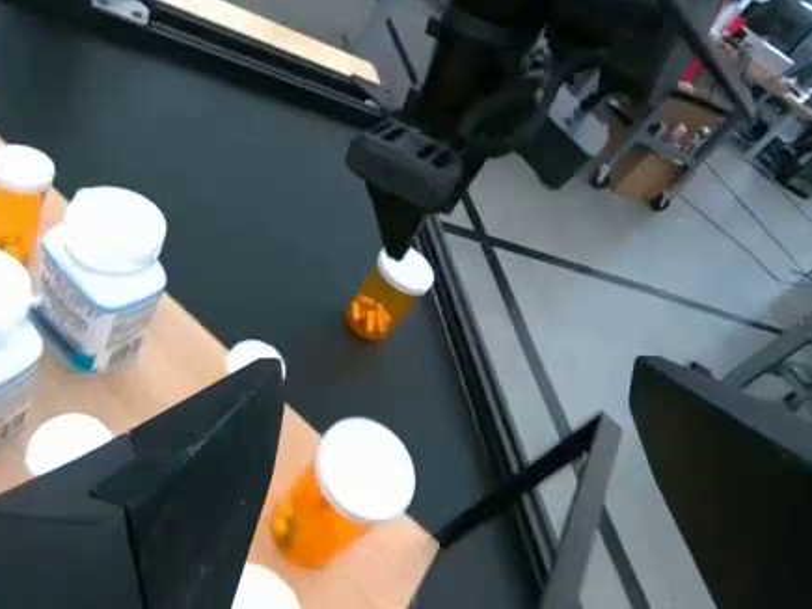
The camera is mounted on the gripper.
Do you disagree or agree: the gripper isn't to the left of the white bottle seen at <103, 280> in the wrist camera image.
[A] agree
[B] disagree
A

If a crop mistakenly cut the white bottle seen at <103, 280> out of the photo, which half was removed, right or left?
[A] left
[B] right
A

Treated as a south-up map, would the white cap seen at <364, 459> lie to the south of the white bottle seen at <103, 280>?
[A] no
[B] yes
A

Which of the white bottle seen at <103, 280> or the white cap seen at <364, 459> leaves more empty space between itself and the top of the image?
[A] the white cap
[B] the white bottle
A

